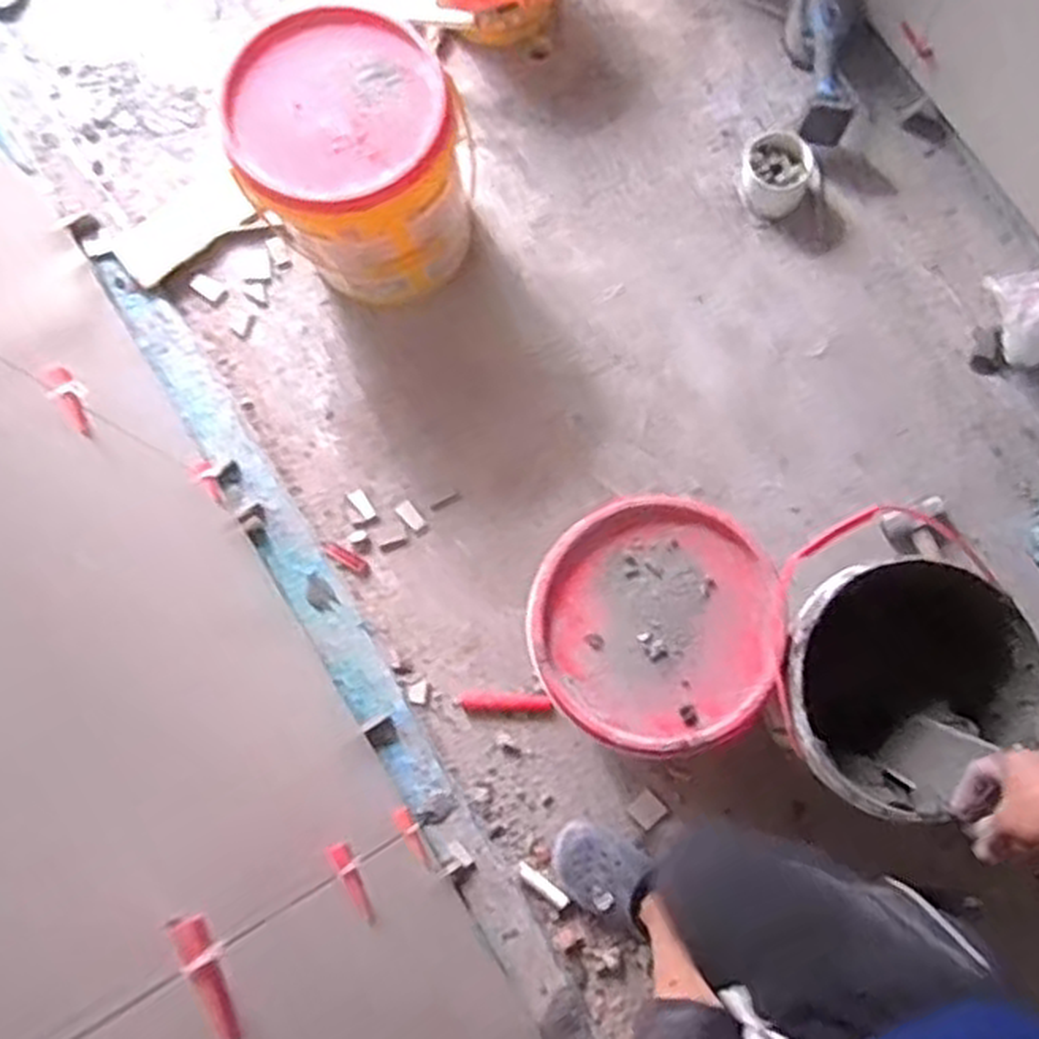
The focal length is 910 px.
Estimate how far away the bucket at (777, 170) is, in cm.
154.9
